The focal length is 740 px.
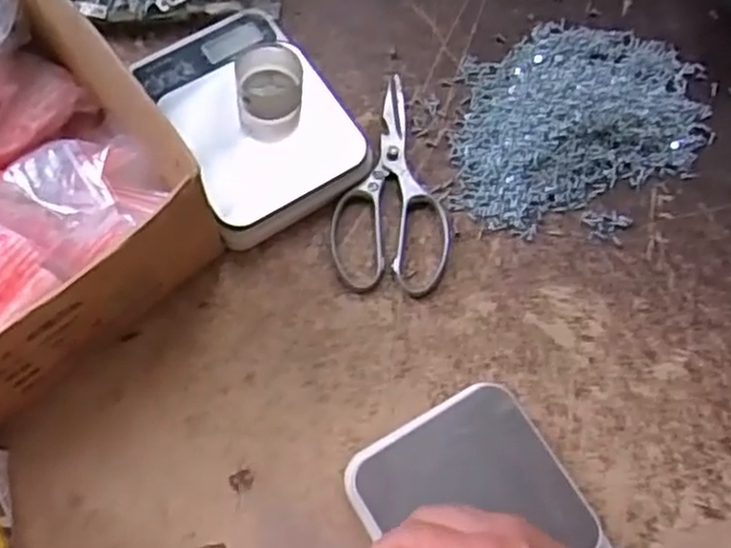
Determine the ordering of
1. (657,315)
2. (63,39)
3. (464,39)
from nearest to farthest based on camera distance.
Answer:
(63,39), (657,315), (464,39)

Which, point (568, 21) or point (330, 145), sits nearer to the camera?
point (330, 145)

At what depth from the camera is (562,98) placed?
65.3 centimetres

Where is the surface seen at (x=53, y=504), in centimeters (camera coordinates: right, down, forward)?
(-22.6, 16.7, 52.8)

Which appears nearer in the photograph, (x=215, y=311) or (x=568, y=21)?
(x=215, y=311)

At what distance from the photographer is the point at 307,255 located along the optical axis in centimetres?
61.3

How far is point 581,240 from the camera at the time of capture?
64.3 centimetres

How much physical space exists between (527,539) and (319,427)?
0.789ft

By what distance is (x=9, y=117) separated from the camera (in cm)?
57.0

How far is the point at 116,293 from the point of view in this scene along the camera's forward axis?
0.502m

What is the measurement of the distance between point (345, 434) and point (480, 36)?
1.304 ft

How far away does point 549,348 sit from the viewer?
0.603 meters

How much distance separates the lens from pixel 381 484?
522 mm

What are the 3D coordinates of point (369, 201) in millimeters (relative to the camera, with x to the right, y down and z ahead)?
(3, -62, 629)

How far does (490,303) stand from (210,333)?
8.98 inches

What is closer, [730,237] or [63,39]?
[63,39]

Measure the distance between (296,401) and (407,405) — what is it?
0.086 m

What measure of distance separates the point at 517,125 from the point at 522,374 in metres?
0.221

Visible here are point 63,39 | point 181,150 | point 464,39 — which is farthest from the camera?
point 464,39

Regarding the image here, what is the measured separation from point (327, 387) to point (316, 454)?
0.171 ft

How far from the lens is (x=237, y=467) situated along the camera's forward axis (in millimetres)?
549

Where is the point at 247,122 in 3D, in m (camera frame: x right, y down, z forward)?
(-0.100, -0.129, 0.627)

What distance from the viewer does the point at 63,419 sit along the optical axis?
1.784 feet
